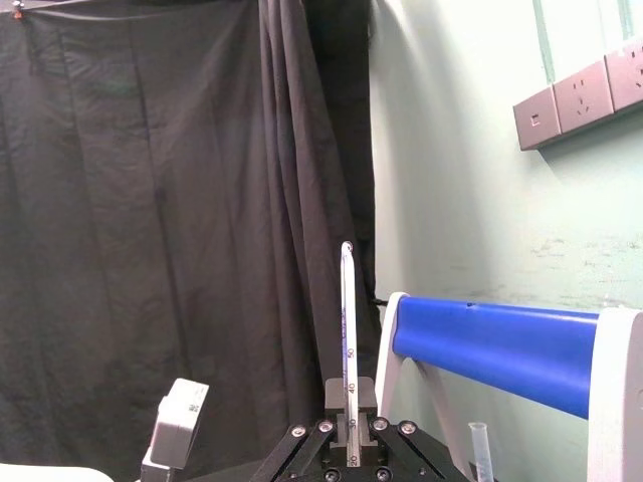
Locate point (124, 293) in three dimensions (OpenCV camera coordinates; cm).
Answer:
(-57.4, 13.2, 112.1)

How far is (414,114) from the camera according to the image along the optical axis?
1084mm

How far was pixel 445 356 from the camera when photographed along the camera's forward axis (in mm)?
404

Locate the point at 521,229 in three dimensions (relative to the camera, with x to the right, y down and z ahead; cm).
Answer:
(39.2, -3.6, 78.5)

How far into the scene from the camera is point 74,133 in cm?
112.0

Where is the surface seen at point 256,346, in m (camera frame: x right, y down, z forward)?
(-0.193, 0.280, 1.112)

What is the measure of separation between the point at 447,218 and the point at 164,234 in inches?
30.91

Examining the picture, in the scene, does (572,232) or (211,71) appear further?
(211,71)

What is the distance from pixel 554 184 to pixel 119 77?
115.3cm

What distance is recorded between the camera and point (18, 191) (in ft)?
3.614

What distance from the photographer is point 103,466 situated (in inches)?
43.55

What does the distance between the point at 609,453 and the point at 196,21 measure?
1.335m

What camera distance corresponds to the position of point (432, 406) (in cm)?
110.4

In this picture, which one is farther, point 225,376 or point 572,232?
point 225,376

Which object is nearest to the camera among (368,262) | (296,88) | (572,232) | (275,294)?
(572,232)

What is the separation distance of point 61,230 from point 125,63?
1.678 ft

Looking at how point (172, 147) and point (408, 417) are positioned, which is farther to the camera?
point (408, 417)

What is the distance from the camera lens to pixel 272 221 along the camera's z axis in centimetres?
103.7

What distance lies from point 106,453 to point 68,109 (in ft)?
3.226

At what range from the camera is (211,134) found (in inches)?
45.21

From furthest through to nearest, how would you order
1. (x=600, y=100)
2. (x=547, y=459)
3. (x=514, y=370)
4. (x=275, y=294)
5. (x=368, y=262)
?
(x=368, y=262)
(x=275, y=294)
(x=547, y=459)
(x=600, y=100)
(x=514, y=370)

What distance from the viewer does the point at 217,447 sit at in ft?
3.721

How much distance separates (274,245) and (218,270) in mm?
223
